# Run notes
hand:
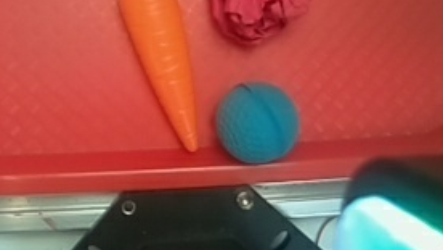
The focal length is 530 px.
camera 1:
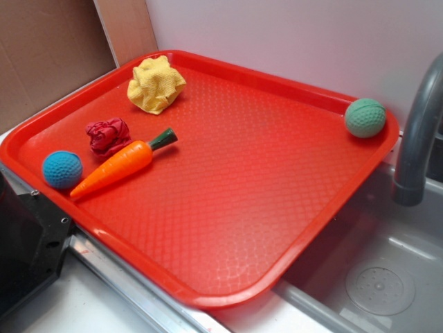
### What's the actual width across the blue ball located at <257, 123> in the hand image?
around 3.9 cm

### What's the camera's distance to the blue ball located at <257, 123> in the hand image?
around 25.3 cm

